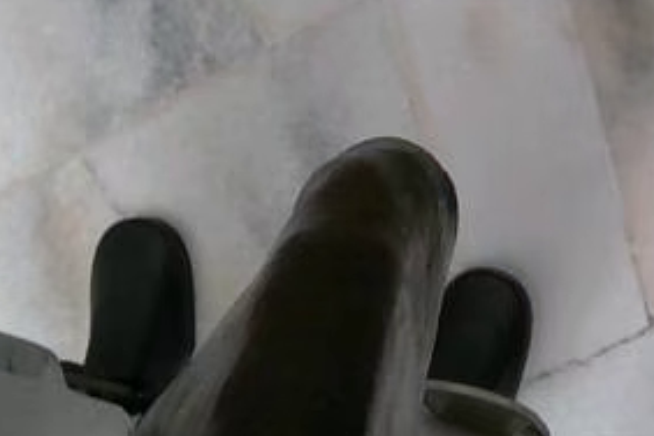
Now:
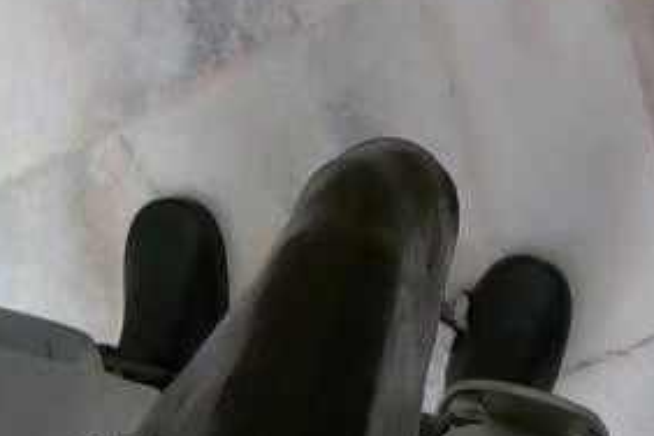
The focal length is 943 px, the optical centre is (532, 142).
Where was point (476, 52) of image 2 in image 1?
[435, 70]
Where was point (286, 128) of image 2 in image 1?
[249, 147]
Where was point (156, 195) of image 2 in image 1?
[121, 216]
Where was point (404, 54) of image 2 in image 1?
[365, 73]
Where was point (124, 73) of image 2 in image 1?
[88, 95]
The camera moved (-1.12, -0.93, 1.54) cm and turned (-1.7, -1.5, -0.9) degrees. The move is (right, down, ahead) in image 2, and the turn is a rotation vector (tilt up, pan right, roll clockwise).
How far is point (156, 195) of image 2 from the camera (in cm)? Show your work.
Match in image 1: (121, 216)
Lens distortion: small
With the camera's turn undone = (121, 216) rotated by (1.7, 1.5, 0.9) degrees = (150, 181)
Disparity in y = 181 − 195 = -14 px
Pixels from centre = 181 − 142 = 39 px
Depth = (focal length × move down − pixels from centre × move ahead) ÷ disparity = (943 × (-0.93) − 39 × 1.54) ÷ (-14) = (-876.99 − 60.06) ÷ (-14) = -937.05 ÷ (-14) = 66.9 cm
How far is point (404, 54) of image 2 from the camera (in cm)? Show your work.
Match in image 1: (365, 73)
Lens distortion: small
With the camera's turn undone = (365, 73) rotated by (1.7, 1.5, 0.9) degrees = (391, 43)
Disparity in x = 391 − 404 = -13 px
Pixels from centre = 391 − 532 = -141 px
Depth = (focal length × move right − pixels from centre × move ahead) ÷ disparity = (943 × (-1.12) − (-141) × 1.54) ÷ (-13) = (-1056.16 − (-217.14)) ÷ (-13) = -839.02 ÷ (-13) = 64.5 cm
